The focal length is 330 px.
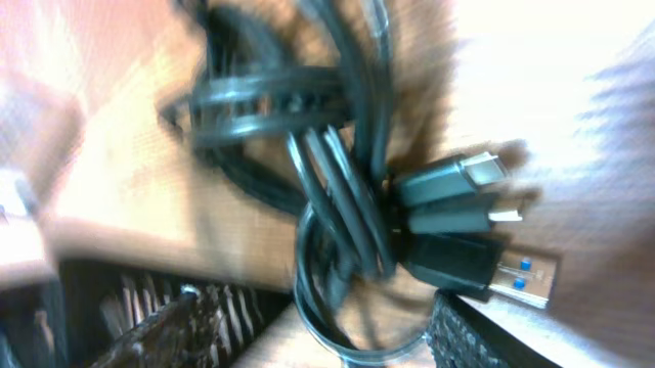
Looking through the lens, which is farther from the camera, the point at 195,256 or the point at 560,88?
the point at 195,256

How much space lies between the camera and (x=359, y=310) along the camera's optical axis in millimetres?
140

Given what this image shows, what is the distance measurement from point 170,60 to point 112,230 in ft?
0.891

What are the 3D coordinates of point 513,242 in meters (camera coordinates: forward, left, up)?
(0.094, -0.053, -0.017)

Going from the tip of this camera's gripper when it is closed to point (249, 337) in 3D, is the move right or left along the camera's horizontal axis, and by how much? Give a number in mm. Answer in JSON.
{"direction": "left", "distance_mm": 25}

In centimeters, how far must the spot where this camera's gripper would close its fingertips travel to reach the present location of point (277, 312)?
3.2

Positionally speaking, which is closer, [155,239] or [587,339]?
[587,339]

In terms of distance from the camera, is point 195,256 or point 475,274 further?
point 195,256

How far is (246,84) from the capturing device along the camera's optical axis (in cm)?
9.4

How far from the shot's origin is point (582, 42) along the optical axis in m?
0.074

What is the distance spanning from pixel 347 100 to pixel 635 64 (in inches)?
2.52

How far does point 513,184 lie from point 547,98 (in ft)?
0.077

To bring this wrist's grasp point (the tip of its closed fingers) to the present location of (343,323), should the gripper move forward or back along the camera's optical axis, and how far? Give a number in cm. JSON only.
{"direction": "forward", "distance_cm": 5.4}

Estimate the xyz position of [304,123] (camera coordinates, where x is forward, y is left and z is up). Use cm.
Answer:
(9.2, 0.6, 1.6)

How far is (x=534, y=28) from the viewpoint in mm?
80

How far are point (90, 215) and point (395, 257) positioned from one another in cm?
48.6

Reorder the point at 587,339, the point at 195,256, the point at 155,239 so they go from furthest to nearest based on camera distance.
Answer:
1. the point at 155,239
2. the point at 195,256
3. the point at 587,339

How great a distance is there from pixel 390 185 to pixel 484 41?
0.048 m

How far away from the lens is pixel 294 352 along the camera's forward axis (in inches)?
7.13

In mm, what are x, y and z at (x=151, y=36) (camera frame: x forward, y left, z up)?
(215, 113, 95)

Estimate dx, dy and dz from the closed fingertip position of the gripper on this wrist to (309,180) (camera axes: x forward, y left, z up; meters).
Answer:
(0.002, 0.004, 0.035)

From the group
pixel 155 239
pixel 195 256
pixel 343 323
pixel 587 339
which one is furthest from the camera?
pixel 155 239

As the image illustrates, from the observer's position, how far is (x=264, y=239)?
177mm

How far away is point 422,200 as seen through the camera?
100 millimetres

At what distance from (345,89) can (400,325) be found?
3.59 inches

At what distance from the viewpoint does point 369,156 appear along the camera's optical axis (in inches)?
3.86

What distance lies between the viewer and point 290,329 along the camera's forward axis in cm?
17.9
